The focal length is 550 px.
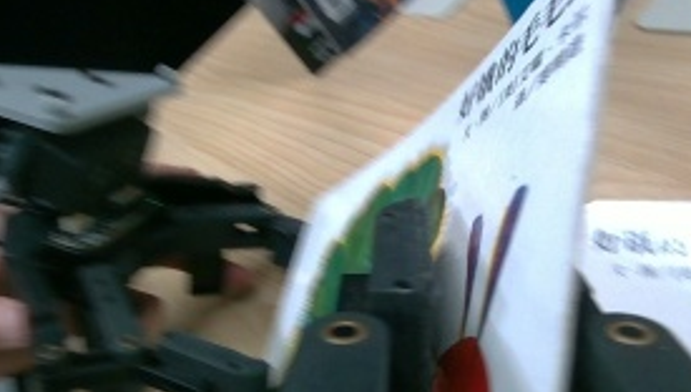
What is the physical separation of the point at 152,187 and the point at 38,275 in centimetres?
6.2

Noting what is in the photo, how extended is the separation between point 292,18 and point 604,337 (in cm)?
35.0

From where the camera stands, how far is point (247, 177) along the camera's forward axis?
1.212 feet

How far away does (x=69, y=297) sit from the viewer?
0.704 feet

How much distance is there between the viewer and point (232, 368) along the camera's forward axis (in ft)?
0.598

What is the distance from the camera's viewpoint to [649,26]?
24.6 cm

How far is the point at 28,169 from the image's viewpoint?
214 millimetres

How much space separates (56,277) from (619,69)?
253 mm

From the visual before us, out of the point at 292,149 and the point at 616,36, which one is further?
the point at 292,149

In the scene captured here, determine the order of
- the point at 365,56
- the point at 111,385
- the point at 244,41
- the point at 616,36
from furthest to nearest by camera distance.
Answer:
1. the point at 244,41
2. the point at 365,56
3. the point at 616,36
4. the point at 111,385

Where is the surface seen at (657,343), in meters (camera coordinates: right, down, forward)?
(0.041, 0.019, 0.067)

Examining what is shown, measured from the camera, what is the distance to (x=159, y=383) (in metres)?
0.189

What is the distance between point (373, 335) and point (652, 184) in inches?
6.65

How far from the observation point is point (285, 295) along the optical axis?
0.269m

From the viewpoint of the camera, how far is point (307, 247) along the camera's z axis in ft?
0.831

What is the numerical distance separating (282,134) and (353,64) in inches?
2.77

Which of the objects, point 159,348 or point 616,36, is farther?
point 616,36

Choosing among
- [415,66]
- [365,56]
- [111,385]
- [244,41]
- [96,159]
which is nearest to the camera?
[111,385]

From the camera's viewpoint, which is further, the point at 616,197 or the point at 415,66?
the point at 415,66

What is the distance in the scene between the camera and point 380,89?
0.347 metres

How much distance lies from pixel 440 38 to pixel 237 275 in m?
0.190

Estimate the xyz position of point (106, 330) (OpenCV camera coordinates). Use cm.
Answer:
(-7.9, 4.5, 19.2)

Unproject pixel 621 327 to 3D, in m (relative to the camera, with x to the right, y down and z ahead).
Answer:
(0.038, 0.018, 0.072)
